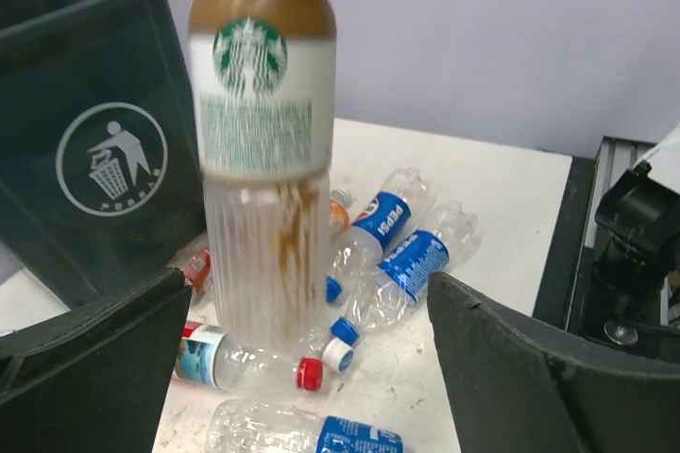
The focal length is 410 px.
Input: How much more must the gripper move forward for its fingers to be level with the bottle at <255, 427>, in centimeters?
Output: Something like 1.2 centimeters.
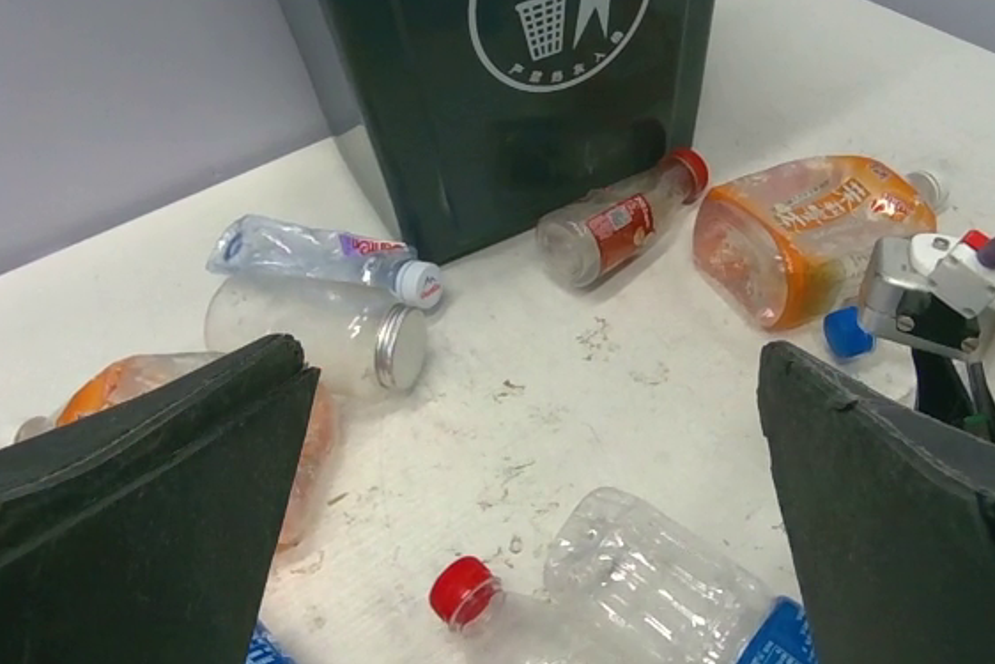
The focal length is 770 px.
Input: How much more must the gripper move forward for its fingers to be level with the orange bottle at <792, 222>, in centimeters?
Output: Something like 27.0 centimeters.
